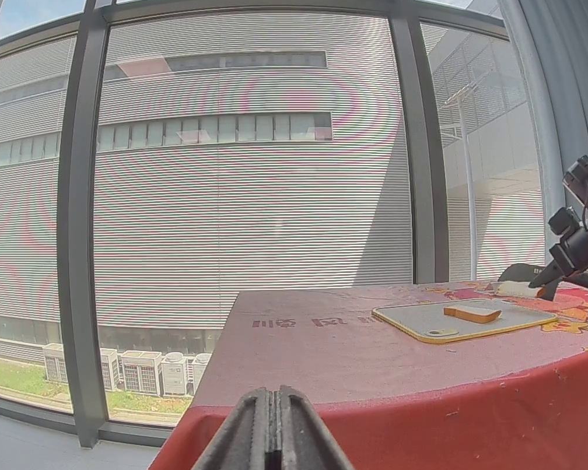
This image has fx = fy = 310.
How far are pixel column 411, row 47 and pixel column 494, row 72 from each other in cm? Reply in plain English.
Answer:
The 3D distance between pixel column 411, row 47 and pixel column 494, row 72 comes to 49cm.
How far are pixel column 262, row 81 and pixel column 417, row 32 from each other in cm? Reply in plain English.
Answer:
The 3D distance between pixel column 262, row 81 and pixel column 417, row 32 comes to 73cm.
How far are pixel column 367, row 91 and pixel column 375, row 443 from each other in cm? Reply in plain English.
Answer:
The 3D distance between pixel column 367, row 91 and pixel column 375, row 443 comes to 133cm.
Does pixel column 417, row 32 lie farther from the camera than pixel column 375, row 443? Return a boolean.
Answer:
true
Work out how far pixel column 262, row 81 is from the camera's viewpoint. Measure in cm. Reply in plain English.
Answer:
Pixel column 262, row 81 lies at roughly 122cm from the camera.
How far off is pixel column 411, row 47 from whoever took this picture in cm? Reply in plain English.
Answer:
The z-distance from the camera to pixel column 411, row 47 is 117cm.
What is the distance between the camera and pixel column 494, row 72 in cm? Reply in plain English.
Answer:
The depth of pixel column 494, row 72 is 127cm.
